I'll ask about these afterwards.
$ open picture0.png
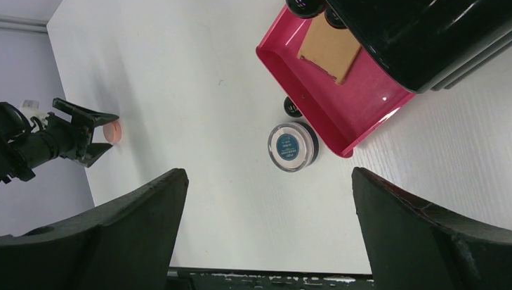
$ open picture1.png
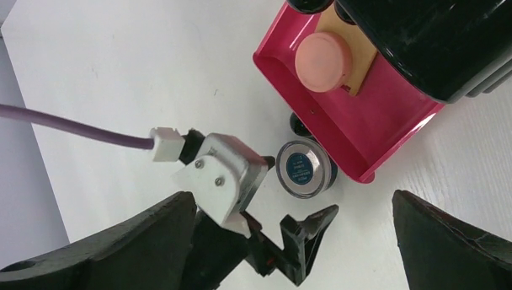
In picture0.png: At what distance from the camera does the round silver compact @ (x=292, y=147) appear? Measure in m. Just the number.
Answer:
0.381
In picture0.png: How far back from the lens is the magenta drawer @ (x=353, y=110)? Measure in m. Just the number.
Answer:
0.341
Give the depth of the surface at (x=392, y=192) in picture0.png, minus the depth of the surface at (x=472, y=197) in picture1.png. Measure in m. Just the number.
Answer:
-0.186
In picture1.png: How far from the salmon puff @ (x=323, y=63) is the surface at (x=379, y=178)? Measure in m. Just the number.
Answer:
0.124
